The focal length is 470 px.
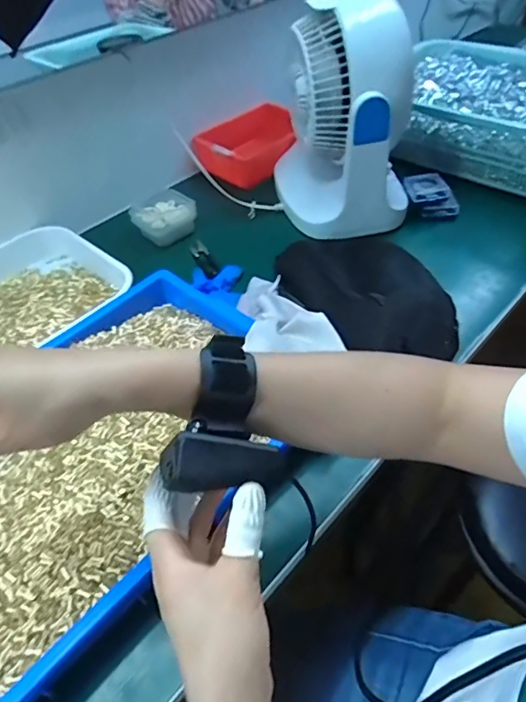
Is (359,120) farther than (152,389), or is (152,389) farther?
(359,120)

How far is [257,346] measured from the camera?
1.574 feet

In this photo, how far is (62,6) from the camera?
1481 mm

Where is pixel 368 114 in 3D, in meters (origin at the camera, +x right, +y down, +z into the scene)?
(0.128, -0.288, 0.574)

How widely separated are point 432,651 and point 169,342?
0.404 meters

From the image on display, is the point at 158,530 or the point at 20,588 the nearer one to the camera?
the point at 158,530

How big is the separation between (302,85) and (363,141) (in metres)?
0.113

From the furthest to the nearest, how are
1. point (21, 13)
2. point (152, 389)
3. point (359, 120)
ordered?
point (359, 120)
point (21, 13)
point (152, 389)

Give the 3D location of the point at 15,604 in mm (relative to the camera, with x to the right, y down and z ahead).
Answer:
(-185, 189, 355)

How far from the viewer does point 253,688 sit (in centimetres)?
23.3

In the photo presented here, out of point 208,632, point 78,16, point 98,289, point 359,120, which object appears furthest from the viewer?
point 78,16

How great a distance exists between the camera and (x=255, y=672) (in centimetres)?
23.7

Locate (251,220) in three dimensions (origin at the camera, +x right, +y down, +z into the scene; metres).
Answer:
(-0.018, -0.205, 0.739)

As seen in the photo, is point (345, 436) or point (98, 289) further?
point (98, 289)

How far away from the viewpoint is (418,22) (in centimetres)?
135.1

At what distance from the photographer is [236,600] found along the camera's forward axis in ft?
0.794

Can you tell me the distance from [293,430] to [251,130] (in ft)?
2.834

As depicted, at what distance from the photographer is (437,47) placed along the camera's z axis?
36.51 inches

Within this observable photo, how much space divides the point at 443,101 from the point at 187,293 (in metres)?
0.624

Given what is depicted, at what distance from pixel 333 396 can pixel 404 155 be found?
0.660 metres

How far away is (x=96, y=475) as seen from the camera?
420mm

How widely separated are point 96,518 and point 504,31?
77.28 inches

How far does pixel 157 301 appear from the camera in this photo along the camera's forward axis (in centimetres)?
61.4
